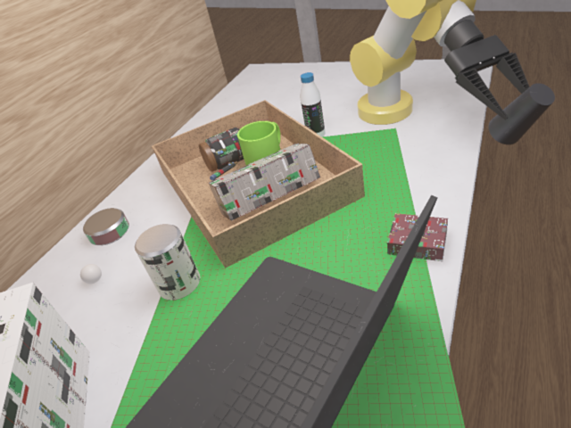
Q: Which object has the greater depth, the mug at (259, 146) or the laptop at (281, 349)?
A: the mug
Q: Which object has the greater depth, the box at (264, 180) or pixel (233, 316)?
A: the box at (264, 180)
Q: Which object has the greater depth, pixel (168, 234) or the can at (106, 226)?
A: the can at (106, 226)
